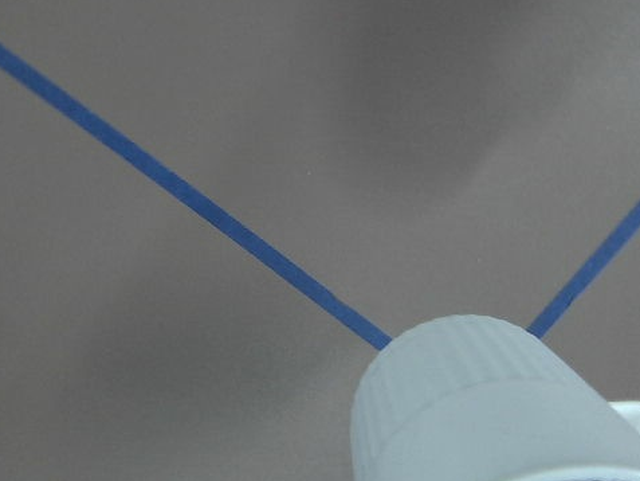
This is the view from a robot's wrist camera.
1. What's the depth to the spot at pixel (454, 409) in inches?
5.9 in
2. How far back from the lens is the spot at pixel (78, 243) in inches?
12.8 in
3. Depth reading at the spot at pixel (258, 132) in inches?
12.3 in
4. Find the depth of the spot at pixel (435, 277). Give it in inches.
13.0 in
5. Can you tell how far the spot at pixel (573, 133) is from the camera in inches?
12.3 in
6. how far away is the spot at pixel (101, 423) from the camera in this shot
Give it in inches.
13.8 in
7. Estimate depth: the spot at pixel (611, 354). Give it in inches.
13.4 in
